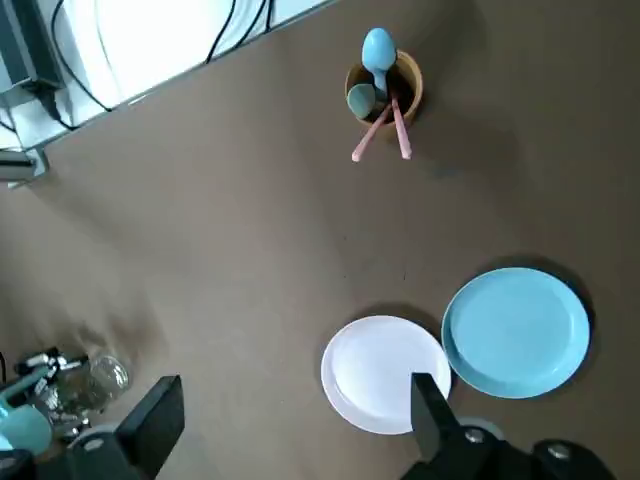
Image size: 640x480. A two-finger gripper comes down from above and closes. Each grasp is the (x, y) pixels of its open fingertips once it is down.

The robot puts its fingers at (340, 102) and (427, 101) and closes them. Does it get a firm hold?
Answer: Yes

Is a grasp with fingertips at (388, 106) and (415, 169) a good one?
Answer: Yes

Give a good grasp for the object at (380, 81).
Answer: [[338, 95], [426, 102]]

